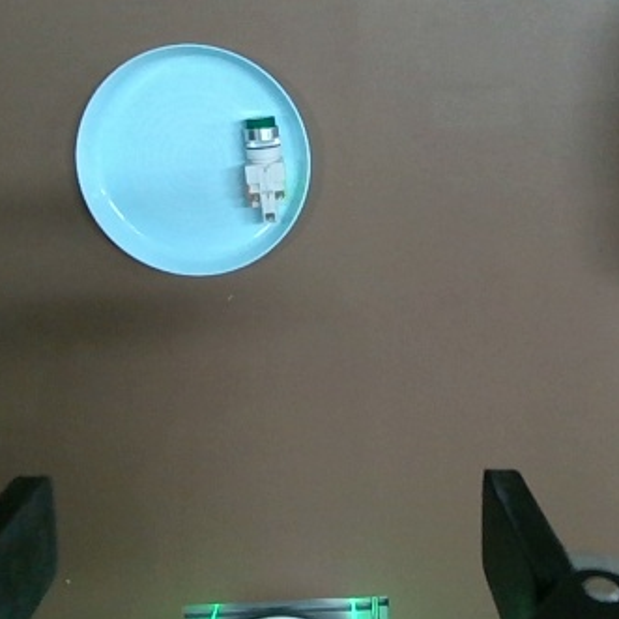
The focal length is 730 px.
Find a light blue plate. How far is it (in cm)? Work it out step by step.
Position in the image: (159, 146)
Opposite edges: (77, 159), (309, 159)
Span in the image = 309 - 77 = 232 px
True span ≈ 18.4 cm
Distance = focal length × true span / span in the image = 730 × 18.4 / 232 = 57.9 cm
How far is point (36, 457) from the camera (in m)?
0.651
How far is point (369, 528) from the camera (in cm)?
66.9
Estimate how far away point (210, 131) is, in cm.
58.0
